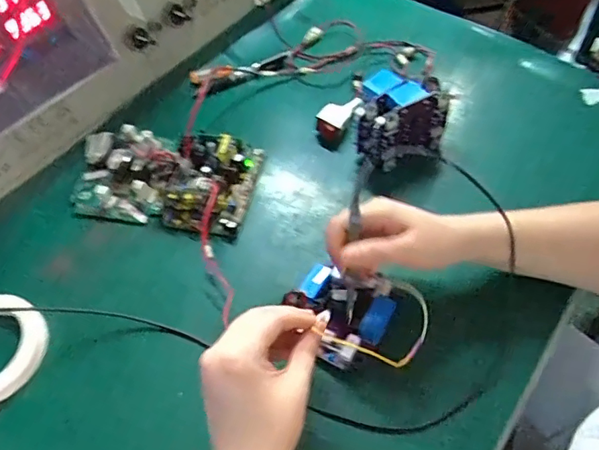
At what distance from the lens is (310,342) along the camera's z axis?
372 mm

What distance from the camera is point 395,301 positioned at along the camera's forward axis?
451mm

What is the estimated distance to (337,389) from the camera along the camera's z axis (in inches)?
17.07

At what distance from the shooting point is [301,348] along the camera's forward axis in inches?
14.47

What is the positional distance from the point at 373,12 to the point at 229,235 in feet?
1.649

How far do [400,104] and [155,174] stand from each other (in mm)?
284

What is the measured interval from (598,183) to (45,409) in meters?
0.691

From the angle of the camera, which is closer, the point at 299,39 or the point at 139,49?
the point at 139,49

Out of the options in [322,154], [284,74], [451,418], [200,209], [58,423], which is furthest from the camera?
[284,74]

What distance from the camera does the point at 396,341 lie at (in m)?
0.446

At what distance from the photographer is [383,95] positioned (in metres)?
0.532

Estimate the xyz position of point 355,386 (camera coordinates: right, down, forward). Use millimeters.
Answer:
(49, 140, 434)

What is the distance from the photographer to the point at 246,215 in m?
0.549

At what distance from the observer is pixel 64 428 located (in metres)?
0.457

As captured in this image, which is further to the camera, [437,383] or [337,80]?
[337,80]

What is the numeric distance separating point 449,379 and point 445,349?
2.6 cm

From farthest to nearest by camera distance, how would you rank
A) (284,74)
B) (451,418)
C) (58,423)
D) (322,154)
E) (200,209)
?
(284,74), (322,154), (200,209), (58,423), (451,418)

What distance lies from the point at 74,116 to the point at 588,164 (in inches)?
24.73

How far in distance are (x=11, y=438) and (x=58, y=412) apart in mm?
41

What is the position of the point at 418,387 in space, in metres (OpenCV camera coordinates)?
(0.103, 0.139, 0.427)

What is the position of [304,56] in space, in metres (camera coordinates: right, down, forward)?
(0.007, -0.236, 0.699)

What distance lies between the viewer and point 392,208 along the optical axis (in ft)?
1.386

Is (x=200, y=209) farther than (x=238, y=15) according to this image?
No
